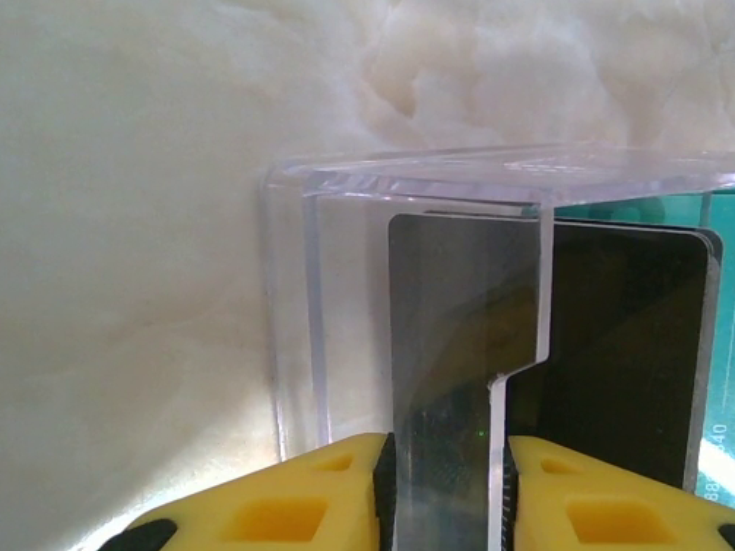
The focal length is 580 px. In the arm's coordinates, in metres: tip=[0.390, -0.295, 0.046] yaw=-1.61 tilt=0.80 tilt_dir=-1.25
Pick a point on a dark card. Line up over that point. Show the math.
Dark card: at (627, 351)
Spot straight below the gripper: (446, 463)
Error right in the image ≈ 0.021 m
Error up in the image ≈ 0.019 m
Image right, in the arm's axes = (cos(yaw), sin(yaw)) = (cos(-1.61), sin(-1.61)) = (-0.039, -0.999)
Image up, in the arm's axes = (-sin(yaw), cos(yaw)) = (0.999, -0.039)
Move = error right * image right + error up * image up = 0.021 * (-0.039, -0.999) + 0.019 * (0.999, -0.039) = (0.018, -0.022) m
New position = tip + move = (0.390, -0.295) + (0.018, -0.022) = (0.408, -0.317) m
Distance to move = sqrt(0.018^2 + (-0.022)^2) = 0.028 m
Lined up before moving (within 0.02 m)? 0.028 >= 0.02, so no
